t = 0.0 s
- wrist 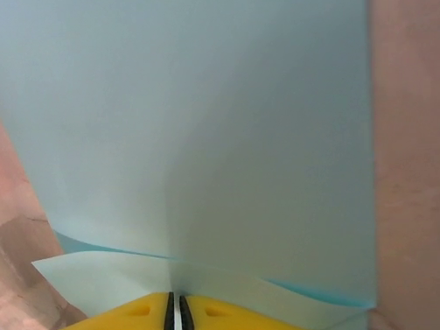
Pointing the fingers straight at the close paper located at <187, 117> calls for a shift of 1 millimetre right and 54 millimetres up.
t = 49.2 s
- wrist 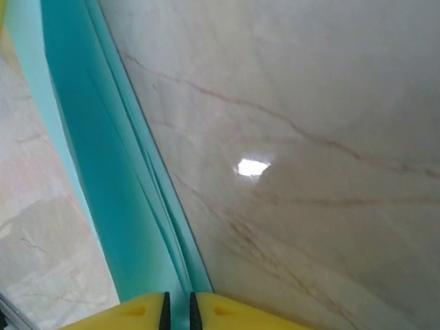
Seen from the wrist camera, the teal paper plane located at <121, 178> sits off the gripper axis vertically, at 29 millimetres up.
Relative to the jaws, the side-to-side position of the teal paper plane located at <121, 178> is 16 millimetres left.
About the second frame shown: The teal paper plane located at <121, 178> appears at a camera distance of 98 millimetres.
